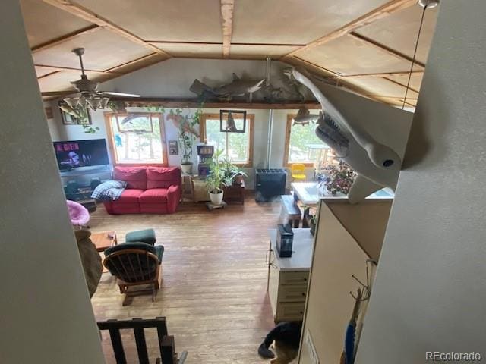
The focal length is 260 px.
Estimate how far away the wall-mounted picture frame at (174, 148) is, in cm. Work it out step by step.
Endpoints: (173, 140), (173, 155)
Real size ~ 35.6 cm
Size in pixels = 155 - 140 = 15 px
Depth = focal length * real size / size in pixels = 260 * 35.6 / 15 = 617.1 cm
